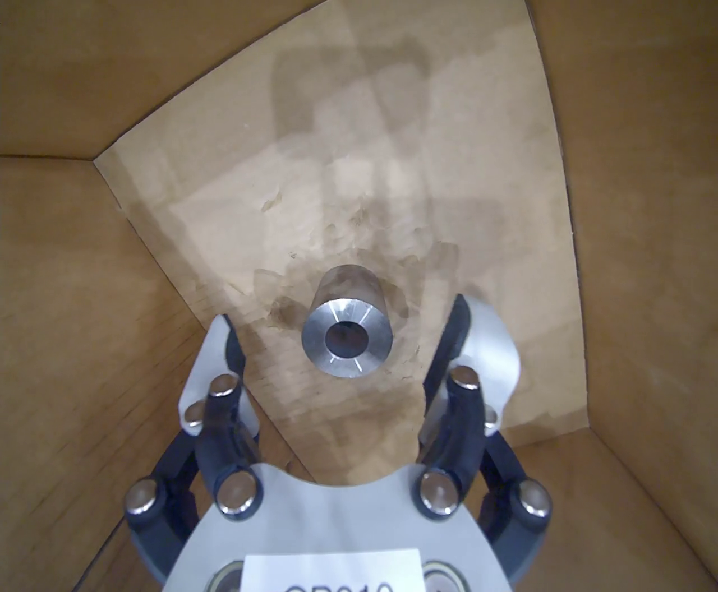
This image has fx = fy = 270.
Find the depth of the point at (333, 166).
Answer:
About 14.6 cm
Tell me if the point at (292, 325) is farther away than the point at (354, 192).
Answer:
Yep
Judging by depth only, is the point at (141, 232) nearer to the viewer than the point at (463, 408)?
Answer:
Nope
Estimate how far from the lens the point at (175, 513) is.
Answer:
About 7.3 cm
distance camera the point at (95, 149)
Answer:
About 14.6 cm
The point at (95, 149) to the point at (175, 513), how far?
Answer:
About 18.9 cm
